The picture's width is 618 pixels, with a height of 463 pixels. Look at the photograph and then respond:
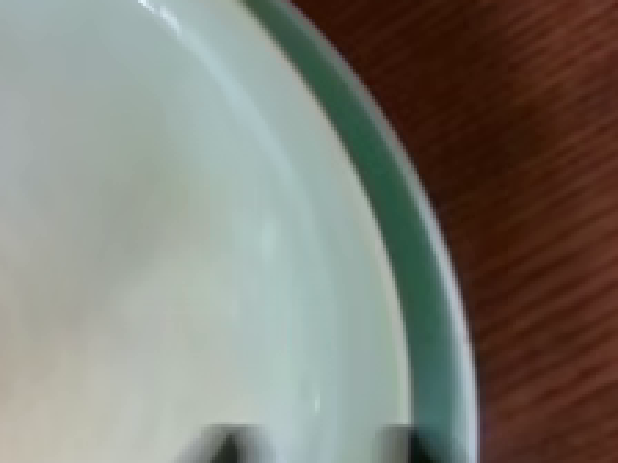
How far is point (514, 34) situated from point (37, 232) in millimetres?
92

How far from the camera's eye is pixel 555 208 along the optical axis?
0.517 feet

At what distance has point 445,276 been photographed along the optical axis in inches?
6.38

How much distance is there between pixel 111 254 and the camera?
16.3 centimetres

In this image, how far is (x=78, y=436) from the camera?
17.7 centimetres

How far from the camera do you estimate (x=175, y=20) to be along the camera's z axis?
0.468 ft

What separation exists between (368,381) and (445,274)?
0.079 feet

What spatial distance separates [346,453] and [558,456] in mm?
40

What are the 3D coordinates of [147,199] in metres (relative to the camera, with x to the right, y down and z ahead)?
(-0.028, -0.006, 0.157)

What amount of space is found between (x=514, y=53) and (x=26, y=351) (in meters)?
0.106

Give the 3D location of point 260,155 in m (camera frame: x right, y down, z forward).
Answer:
(-0.008, -0.013, 0.148)

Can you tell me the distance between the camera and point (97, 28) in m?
0.148

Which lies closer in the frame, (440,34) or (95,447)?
(440,34)

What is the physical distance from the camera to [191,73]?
14.7cm

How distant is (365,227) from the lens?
0.466ft

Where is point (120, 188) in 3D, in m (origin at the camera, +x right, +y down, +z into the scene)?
(-0.033, -0.008, 0.157)

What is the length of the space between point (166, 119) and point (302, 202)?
27 millimetres

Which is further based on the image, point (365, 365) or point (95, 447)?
point (95, 447)

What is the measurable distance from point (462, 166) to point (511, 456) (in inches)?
2.15

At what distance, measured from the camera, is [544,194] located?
0.157 m
